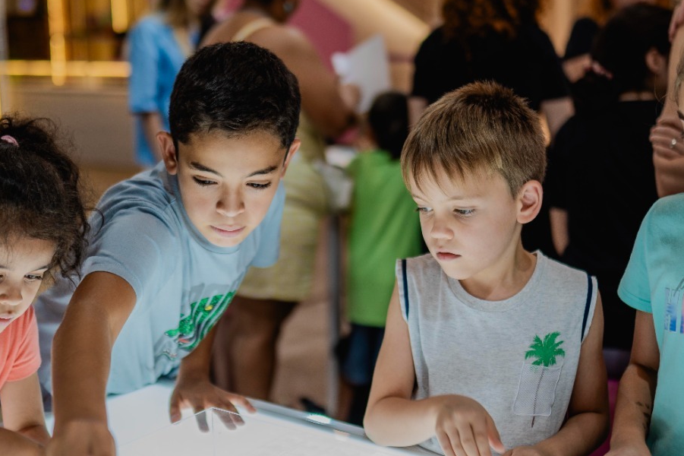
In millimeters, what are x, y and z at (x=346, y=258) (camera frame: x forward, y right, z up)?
(2954, 13, -93)

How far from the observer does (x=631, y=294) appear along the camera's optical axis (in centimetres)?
140

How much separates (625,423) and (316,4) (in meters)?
5.70

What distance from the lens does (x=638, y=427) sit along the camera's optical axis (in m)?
1.30

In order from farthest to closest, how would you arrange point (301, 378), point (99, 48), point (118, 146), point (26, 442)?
point (99, 48) → point (118, 146) → point (301, 378) → point (26, 442)

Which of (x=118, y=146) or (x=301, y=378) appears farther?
(x=118, y=146)

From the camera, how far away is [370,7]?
6.78 metres

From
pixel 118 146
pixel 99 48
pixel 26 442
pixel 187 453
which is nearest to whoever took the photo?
pixel 26 442

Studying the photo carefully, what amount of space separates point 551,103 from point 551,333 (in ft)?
4.38

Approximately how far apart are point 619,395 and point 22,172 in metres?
0.87

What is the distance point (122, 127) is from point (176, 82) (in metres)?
5.94

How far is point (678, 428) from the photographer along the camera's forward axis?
130 centimetres

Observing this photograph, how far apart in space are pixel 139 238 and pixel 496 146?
20.4 inches

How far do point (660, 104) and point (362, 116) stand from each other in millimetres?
1119

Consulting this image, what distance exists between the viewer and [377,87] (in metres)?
3.28

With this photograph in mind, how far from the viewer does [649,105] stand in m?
2.18

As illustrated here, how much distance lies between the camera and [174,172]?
4.91 feet

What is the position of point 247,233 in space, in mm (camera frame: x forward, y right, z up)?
(1479, -144, -9)

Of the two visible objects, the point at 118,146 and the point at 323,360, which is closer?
the point at 323,360

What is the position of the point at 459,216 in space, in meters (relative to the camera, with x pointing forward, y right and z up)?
(1.37, 0.16, 0.02)

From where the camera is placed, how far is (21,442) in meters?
0.90

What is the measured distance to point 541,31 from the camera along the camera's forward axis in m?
2.57

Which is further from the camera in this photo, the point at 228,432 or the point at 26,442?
the point at 228,432
